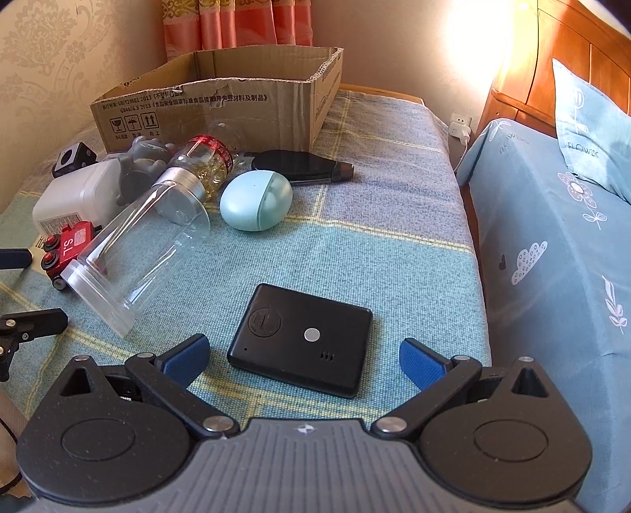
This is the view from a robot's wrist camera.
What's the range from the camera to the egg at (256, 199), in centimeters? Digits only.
19.2
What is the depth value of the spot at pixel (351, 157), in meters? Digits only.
0.267
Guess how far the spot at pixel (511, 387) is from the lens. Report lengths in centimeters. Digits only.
6.1
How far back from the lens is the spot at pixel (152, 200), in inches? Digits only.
6.6
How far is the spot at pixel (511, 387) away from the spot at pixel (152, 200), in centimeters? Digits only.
20.3
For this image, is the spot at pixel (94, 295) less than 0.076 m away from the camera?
no
